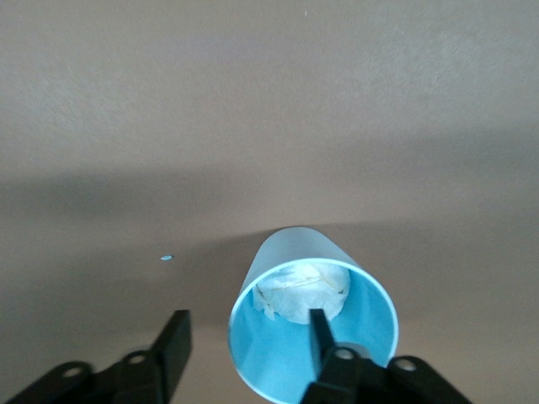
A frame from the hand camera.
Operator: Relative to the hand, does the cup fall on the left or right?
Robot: Should be right.
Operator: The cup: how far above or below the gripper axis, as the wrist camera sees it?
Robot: Moving 24 mm down aligns it.
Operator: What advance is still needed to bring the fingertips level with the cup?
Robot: The cup: 14 mm.
